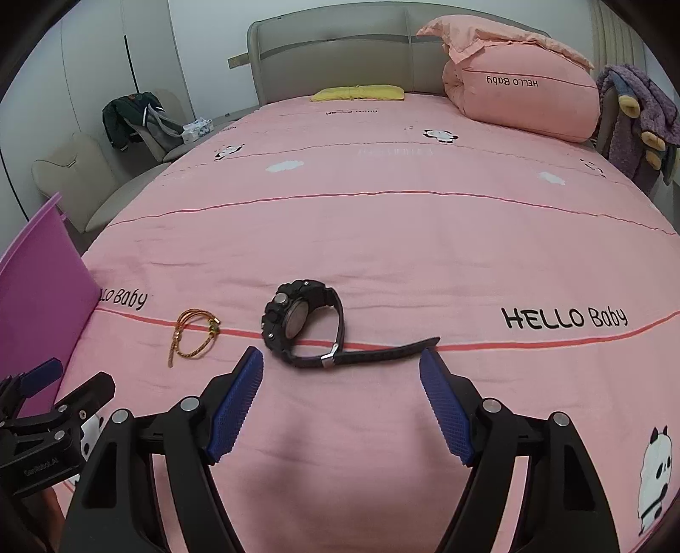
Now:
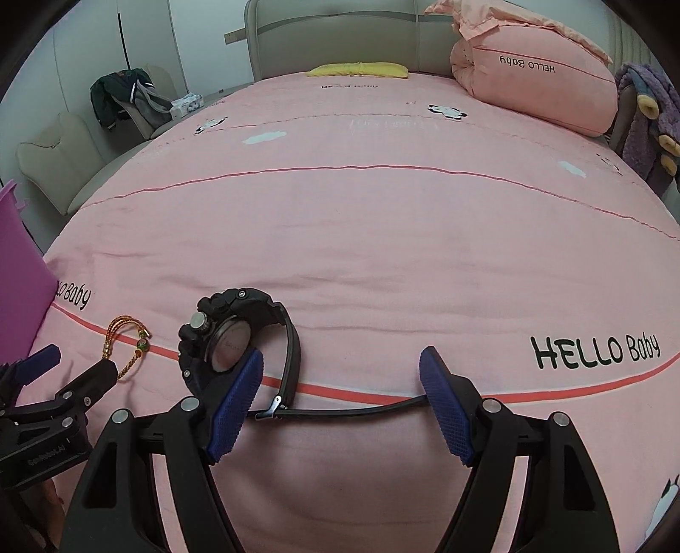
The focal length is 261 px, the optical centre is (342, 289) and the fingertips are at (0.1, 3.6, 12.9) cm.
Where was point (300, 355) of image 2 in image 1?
[343, 323]
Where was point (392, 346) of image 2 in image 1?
[404, 316]
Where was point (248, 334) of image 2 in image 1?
[306, 312]
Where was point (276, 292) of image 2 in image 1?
[325, 283]
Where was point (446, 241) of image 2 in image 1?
[440, 246]
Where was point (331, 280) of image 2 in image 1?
[358, 276]
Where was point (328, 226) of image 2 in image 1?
[352, 240]
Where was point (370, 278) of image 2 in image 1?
[386, 274]
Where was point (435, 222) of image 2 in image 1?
[431, 234]
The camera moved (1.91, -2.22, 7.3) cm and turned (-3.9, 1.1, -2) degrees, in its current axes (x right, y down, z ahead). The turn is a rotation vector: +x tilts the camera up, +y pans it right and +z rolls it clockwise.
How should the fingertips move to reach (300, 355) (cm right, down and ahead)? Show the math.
Same point in image 1: (343, 323)
Lens distortion: small
With the camera's turn undone = (343, 323) rotated by (3.9, -1.1, 2) degrees = (337, 305)
Shift in y = 305 - 355 = -50 px
Pixels from centre = 305 - 289 = 16 px
Depth = (focal length * move down - pixels from centre * move ahead) / shift = (261 * (-2.22) - 16 * 7.3) / (-50) = (-579.42 - 116.8) / (-50) = -696.22 / (-50) = 13.9 cm
Right of the camera = (x - centre x) * depth / focal length = (300 - 342) * 13.9 / 261 = -2.2 cm
Down from the camera = (y - centre y) * depth / focal length = (355 - 289) * 13.9 / 261 = 3.5 cm
Offset = (right, down, depth) - fingertips = (-2.2, 3.5, 13.9) - (0.1, 3.6, 12.9) = (-2.3, -0.1, 1.0) cm
Between the fingers? maybe
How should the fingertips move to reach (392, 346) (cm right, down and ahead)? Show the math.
Same point in image 1: (404, 316)
Lens distortion: small
With the camera's turn undone = (404, 316) rotated by (3.9, -1.1, 2) degrees = (398, 300)
Shift in y = 300 - 346 = -46 px
Pixels from centre = 300 - 289 = 11 px
Depth = (focal length * move down - pixels from centre * move ahead) / shift = (261 * (-2.22) - 11 * 7.3) / (-46) = (-579.42 - 80.3) / (-46) = -659.72 / (-46) = 14.3 cm
Right of the camera ~ 2.9 cm
Down from the camera ~ 3.2 cm
Offset = (right, down, depth) - fingertips = (2.9, 3.2, 14.3) - (0.1, 3.6, 12.9) = (2.8, -0.4, 1.4) cm
Between the fingers? maybe
